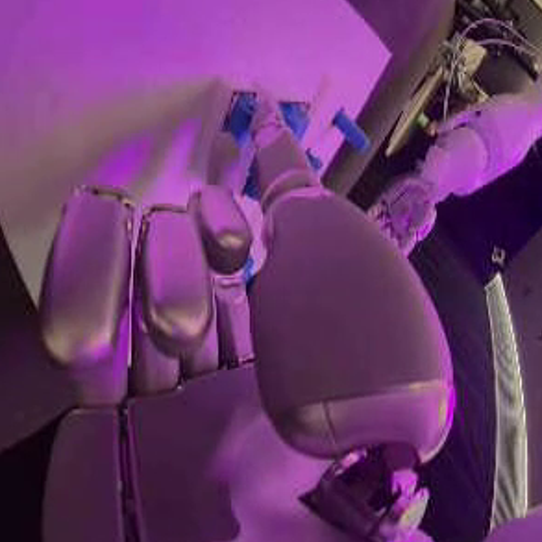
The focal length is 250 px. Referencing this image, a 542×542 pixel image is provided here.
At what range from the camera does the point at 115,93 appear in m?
0.08

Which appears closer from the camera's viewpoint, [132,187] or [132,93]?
[132,93]

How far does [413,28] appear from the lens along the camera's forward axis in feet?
0.86

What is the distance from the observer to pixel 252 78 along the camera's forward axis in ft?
0.43

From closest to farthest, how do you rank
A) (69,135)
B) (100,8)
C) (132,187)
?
1. (100,8)
2. (69,135)
3. (132,187)

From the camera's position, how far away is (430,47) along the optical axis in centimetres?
39.4

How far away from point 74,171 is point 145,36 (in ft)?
0.19

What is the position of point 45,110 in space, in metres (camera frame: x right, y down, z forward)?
(-0.084, -0.045, 0.060)

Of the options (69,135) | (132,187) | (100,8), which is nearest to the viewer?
(100,8)

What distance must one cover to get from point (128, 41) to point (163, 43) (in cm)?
1.6

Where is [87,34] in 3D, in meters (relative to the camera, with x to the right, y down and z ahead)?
(-0.064, -0.064, 0.055)

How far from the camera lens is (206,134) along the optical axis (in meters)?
0.14

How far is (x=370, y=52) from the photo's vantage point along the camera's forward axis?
21.6 centimetres

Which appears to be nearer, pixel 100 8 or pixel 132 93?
pixel 100 8

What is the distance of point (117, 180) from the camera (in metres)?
0.11

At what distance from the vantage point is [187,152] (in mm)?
135

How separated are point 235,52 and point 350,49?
0.14 m

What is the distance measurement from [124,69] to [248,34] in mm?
67

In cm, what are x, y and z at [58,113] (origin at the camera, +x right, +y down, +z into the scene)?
(-8.2, -4.5, 6.5)

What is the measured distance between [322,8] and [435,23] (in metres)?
0.41

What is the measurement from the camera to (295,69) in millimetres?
150

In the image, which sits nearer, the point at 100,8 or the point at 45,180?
the point at 100,8

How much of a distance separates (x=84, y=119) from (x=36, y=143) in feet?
0.07
